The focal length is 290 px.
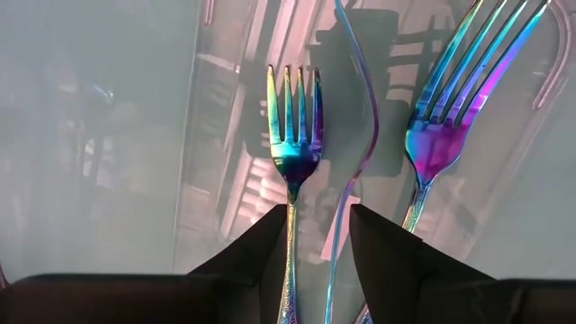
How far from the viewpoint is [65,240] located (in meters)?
0.181

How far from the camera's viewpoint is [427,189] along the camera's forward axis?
0.128 m

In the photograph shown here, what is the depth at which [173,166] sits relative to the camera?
0.150 m

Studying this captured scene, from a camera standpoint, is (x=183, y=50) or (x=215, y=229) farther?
(x=215, y=229)

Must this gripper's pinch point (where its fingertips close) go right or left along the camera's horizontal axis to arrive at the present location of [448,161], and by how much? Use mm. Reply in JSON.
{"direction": "right", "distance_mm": 56}

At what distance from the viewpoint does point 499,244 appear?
138 mm

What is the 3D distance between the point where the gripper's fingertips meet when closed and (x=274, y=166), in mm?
39

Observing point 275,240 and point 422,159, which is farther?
point 422,159

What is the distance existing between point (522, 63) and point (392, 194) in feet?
0.234

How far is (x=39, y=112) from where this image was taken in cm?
15.3

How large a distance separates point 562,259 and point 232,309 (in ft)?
0.551

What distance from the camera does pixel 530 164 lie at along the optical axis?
12.3cm

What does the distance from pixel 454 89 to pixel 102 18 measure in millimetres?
156

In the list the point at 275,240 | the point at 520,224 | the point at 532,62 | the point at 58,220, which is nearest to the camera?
the point at 275,240

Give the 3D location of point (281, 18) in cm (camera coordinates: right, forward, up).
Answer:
(-0.4, 11.7, 5.9)

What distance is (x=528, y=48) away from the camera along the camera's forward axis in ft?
0.356

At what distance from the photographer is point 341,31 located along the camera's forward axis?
0.115 m

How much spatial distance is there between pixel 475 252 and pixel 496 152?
0.051m

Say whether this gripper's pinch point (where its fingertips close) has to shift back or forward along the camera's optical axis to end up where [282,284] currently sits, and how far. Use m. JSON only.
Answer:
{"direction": "back", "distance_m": 0.022}

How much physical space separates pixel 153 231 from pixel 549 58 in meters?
0.202

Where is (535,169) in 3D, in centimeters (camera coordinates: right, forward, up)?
(10.5, 12.4, -0.2)

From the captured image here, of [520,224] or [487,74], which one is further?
[520,224]

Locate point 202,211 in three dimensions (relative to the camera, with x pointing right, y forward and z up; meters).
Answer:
(-0.047, 0.156, -0.025)

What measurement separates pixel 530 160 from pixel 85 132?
21.4 cm

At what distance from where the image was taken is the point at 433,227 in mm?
139

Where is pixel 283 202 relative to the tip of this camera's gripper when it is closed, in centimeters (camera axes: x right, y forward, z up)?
(-1.4, 3.5, 0.1)

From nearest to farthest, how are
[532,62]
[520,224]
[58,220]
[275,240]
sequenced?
[275,240]
[532,62]
[520,224]
[58,220]
